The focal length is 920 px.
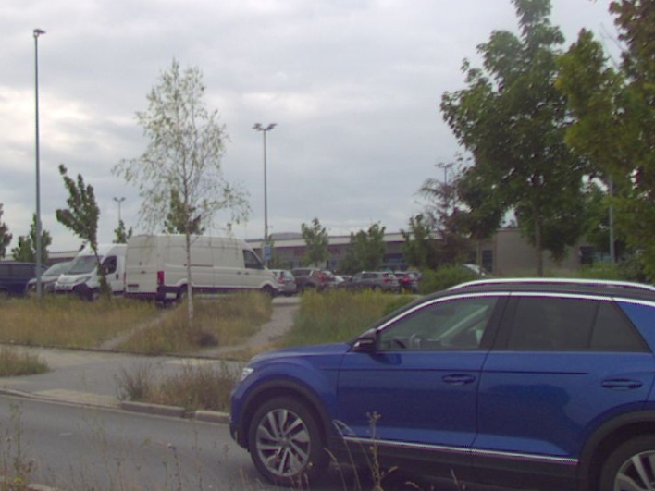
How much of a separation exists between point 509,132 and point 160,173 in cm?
902

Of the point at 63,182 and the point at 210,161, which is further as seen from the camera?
the point at 63,182

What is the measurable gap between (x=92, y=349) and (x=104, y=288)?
35.1 ft

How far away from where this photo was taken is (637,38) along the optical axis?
9752 millimetres

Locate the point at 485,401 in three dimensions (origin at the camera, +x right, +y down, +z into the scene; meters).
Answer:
(0.97, 0.97, 6.17)

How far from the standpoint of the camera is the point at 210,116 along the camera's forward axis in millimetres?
22537

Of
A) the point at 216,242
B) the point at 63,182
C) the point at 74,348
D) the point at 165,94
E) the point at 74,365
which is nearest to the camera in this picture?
the point at 74,365

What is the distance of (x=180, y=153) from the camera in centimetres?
2228

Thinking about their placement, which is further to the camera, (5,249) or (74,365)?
(5,249)

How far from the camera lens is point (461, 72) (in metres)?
17.7

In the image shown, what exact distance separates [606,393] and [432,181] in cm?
2218

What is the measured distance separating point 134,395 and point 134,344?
8.77m

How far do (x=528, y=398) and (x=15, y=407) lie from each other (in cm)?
764

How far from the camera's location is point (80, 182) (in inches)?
1186

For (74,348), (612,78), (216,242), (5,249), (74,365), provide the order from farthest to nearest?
(5,249) → (216,242) → (74,348) → (74,365) → (612,78)

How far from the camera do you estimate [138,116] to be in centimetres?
2241

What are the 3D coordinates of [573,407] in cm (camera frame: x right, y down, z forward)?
(143, 95, 589)

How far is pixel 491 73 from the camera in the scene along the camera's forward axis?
17.2 meters

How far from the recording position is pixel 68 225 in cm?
3008

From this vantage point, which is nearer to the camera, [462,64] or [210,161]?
[462,64]

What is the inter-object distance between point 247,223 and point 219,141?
2.36 meters

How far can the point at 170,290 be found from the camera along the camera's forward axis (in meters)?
31.2

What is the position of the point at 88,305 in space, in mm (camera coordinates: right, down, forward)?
(-8855, 2161, 33145)
